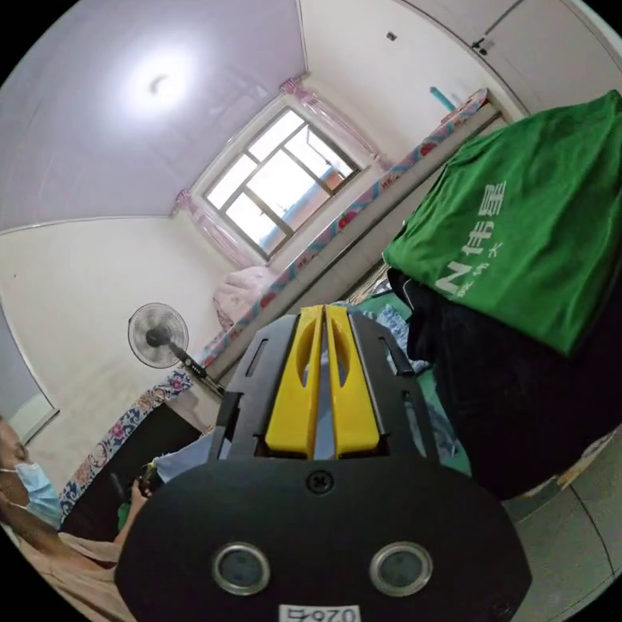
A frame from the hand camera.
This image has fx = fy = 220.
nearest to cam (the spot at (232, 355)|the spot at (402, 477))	the spot at (402, 477)
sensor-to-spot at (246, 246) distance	12.5 feet
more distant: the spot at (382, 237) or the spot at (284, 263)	the spot at (284, 263)
